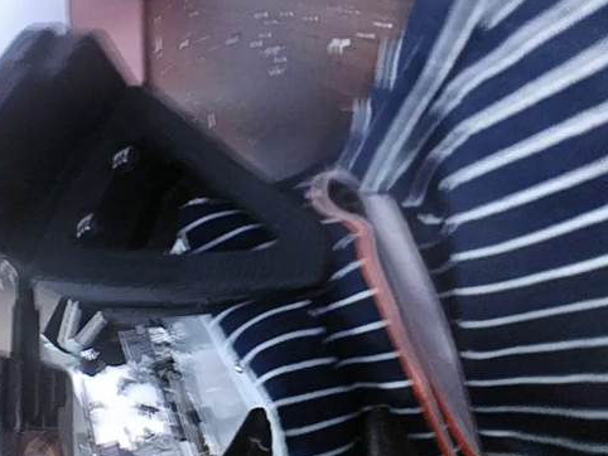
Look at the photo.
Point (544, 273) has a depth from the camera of 0.069 metres.
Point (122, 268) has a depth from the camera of 0.097 metres.
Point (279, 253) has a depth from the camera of 0.100 metres.
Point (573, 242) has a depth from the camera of 0.063 metres.
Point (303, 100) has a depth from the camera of 0.144 metres.
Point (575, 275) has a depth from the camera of 0.063 metres.
